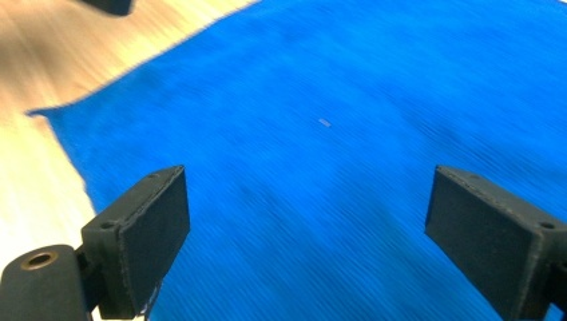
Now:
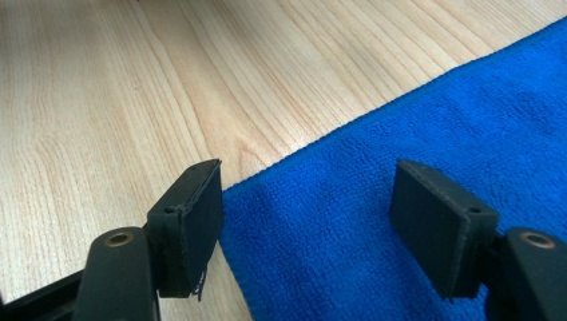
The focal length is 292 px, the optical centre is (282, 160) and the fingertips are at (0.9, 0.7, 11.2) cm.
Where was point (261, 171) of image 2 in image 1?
[87, 96]
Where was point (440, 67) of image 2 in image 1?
[208, 16]
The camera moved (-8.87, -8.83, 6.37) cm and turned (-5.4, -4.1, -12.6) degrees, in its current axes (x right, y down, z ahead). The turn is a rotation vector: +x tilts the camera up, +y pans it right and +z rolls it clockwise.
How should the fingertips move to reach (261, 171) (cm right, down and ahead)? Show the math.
Same point in image 1: (87, 96)
Lens distortion: small
Corrected for the turn = (87, 96) rotated by (5.4, 4.1, 12.6) degrees = (131, 31)
Shift in y = 31 - 171 = -140 px
Pixels from centre = 31 - 160 = -129 px
Depth = (focal length · move down - pixels from centre · move ahead) / shift = (292 · (-8.83) - (-129) · 6.37) / (-140) = (-2578.36 - (-821.73)) / (-140) = -1756.63 / (-140) = 12.5 cm
Right of the camera = (x - centre x) · depth / focal length = (261 - 282) · 12.5 / 292 = -0.9 cm
Down from the camera = (y - centre y) · depth / focal length = (171 - 160) · 12.5 / 292 = 0.5 cm
From the fingertips = (right, down, depth) - fingertips = (-0.9, 0.5, 12.5) - (0.9, 0.7, 11.2) = (-1.8, -0.2, 1.3) cm
If I closed now, would that point be between the fingertips? maybe
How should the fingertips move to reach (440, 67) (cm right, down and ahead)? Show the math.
Same point in image 1: (208, 16)
Lens distortion: small
Corrected for the turn = (208, 16) rotated by (5.4, 4.1, 12.6) degrees = (264, -29)
Shift in x = 264 - 440 = -176 px
Pixels from centre = 264 - 282 = -18 px
Depth = (focal length · move right - pixels from centre · move ahead) / shift = (292 · (-8.87) - (-18) · 6.37) / (-176) = (-2590.04 - (-114.66)) / (-176) = -2475.38 / (-176) = 14.1 cm
Right of the camera = (x - centre x) · depth / focal length = (440 - 282) · 14.1 / 292 = 7.6 cm
Down from the camera = (y - centre y) · depth / focal length = (67 - 160) · 14.1 / 292 = -4.5 cm
From the fingertips = (right, down, depth) - fingertips = (7.6, -4.5, 14.1) - (0.9, 0.7, 11.2) = (6.7, -5.2, 2.9) cm
If I closed now, would that point be between the fingertips? no
